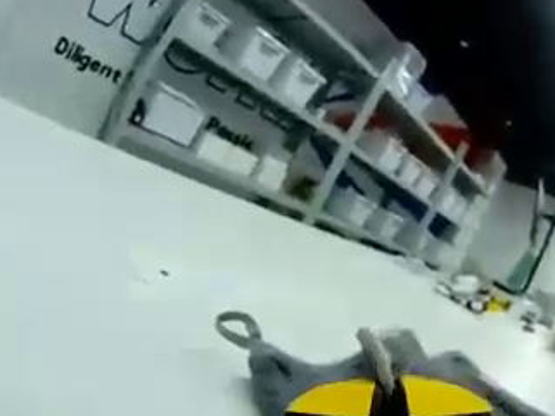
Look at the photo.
> Is the grey towel at (x=275, y=380) nearer the camera than point (x=80, y=145), or is it the reverse?
The grey towel at (x=275, y=380)
> What distance is point (x=512, y=327) from the camera at?
1.01 meters
> How much distance separates the camera from point (x=296, y=18)?
2.20 meters
> Checking: how far is the grey towel at (x=275, y=380) from point (x=132, y=271)?
0.16 meters
> How far would I have to move to get from point (x=80, y=145) to point (x=462, y=168) in a straight line?
3.97 meters
> For this image, is point (x=132, y=271) less than 0.4 meters away from the camera? Return a boolean.
True
